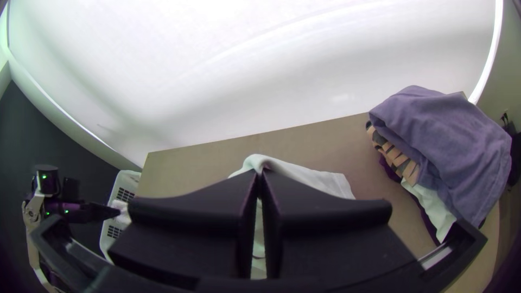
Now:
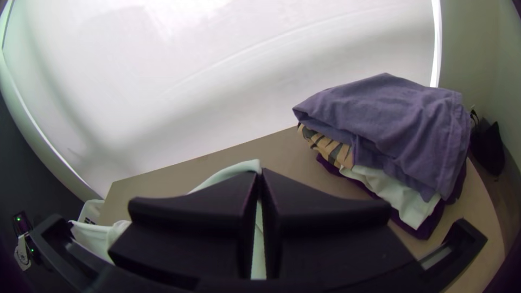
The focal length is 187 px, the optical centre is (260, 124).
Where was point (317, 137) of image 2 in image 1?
[388, 146]
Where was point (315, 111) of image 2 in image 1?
[393, 123]
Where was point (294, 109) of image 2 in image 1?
[371, 113]
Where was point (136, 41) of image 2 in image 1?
[167, 14]
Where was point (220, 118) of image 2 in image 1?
[273, 96]
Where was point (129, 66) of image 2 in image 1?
[161, 42]
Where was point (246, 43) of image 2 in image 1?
[312, 19]
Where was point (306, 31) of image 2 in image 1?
[380, 14]
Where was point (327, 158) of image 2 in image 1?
[390, 164]
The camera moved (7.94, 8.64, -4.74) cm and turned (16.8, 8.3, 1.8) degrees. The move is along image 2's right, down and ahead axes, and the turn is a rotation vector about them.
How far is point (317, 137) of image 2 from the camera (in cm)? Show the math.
Match in image 1: (388, 146)
Lens distortion: too large to triangulate
Estimated depth: about 31.3 cm
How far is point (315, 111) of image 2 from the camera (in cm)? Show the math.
Match in image 1: (393, 123)
Lens distortion: too large to triangulate
Estimated depth: about 30.0 cm
